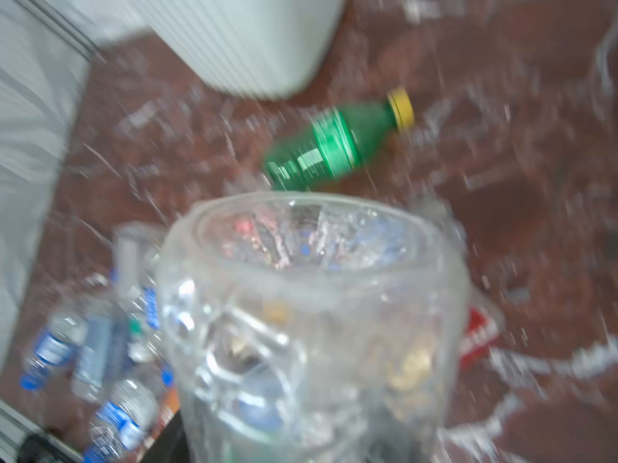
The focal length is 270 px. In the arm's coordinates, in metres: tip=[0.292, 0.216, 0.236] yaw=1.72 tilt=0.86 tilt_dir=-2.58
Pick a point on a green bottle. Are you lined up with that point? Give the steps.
Green bottle: at (320, 154)
Spot straight below the gripper: (364, 357)
Offset right in the picture ≈ -0.016 m
Offset up in the picture ≈ 0.184 m
Picture right, in the arm's axes = (cos(yaw), sin(yaw)) = (cos(1.72), sin(1.72)) = (-0.149, 0.989)
Picture up, in the arm's axes = (-sin(yaw), cos(yaw)) = (-0.989, -0.149)
Move = offset right · picture right + offset up · picture up = -0.016 · (-0.149, 0.989) + 0.184 · (-0.989, -0.149) = (-0.180, -0.043) m
New position = tip + move = (0.292, 0.216) + (-0.180, -0.043) = (0.112, 0.173) m
Distance to move = √((-0.180)² + (-0.043)²) = 0.185 m
Lined up (within 0.02 m)? 0.185 ≥ 0.02, so no
